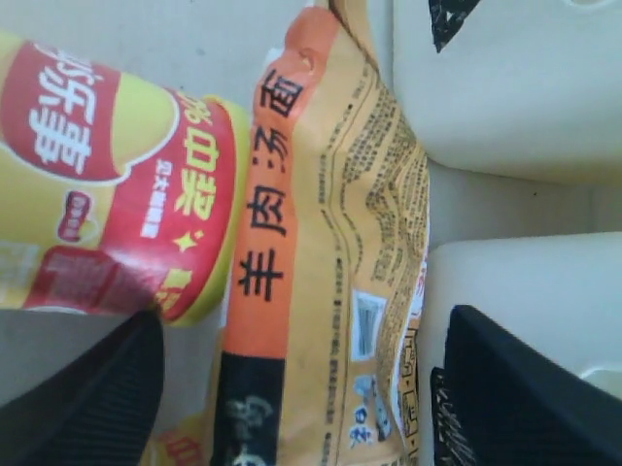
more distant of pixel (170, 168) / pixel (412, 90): pixel (412, 90)
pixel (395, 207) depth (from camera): 14.6 cm
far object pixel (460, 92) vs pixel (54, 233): pixel (460, 92)
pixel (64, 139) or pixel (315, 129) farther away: pixel (315, 129)
